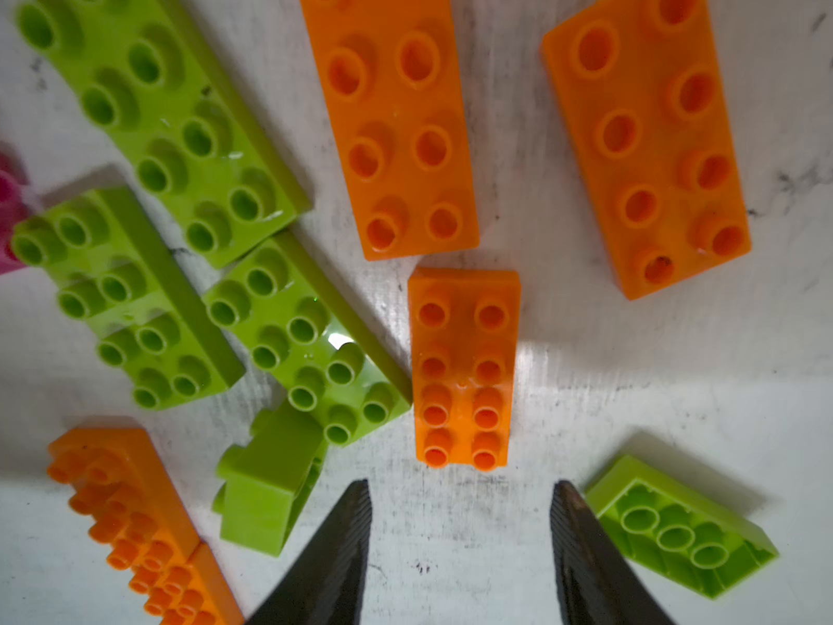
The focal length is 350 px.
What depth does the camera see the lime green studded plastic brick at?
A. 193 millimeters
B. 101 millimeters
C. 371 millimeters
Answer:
B
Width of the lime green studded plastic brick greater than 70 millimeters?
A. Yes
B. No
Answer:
B
